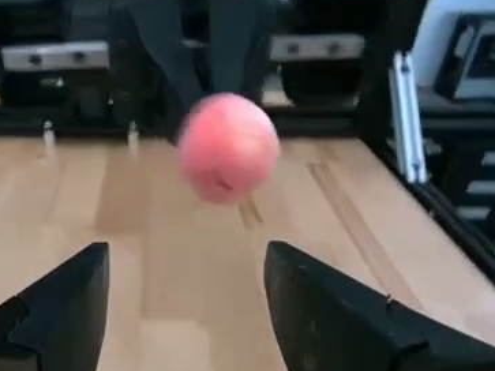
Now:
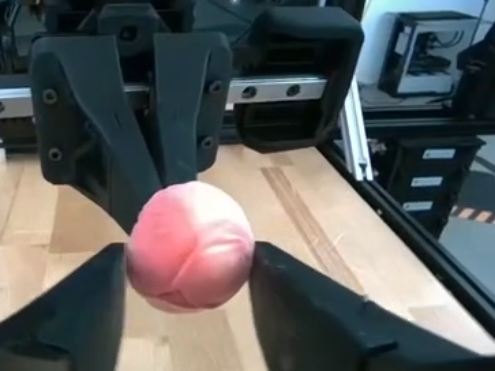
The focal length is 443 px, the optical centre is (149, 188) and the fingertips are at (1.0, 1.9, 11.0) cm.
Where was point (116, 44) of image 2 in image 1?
[178, 2]
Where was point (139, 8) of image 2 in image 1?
out of view
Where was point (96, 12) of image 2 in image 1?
out of view
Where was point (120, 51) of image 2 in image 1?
[181, 8]
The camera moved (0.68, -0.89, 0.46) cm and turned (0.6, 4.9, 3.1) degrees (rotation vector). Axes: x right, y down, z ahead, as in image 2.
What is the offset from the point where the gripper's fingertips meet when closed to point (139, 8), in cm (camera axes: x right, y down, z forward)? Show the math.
In image 1: out of view, so can't triangulate
Estimated depth ≈ 16.3 cm
Right of the camera = (x - centre x) × depth / focal length = (139 - 149) × 16.3 / 443 = -0.4 cm
Down from the camera = (y - centre y) × depth / focal length = (8 - 188) × 16.3 / 443 = -6.6 cm
Offset = (right, down, depth) - fingertips = (-0.4, -6.6, 16.3) - (1.0, 1.9, 11.0) = (-1.4, -8.5, 5.3) cm
Between the fingers? no
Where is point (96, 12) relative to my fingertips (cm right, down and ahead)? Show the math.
In image 1: out of view, so can't triangulate
Estimated depth ≈ 16.9 cm
Right of the camera = (x - centre x) × depth / focal length = (96 - 149) × 16.9 / 443 = -2.0 cm
Down from the camera = (y - centre y) × depth / focal length = (12 - 188) × 16.9 / 443 = -6.7 cm
Offset = (right, down, depth) - fingertips = (-2.0, -6.7, 16.9) - (1.0, 1.9, 11.0) = (-3.0, -8.6, 5.9) cm
Between the fingers? no
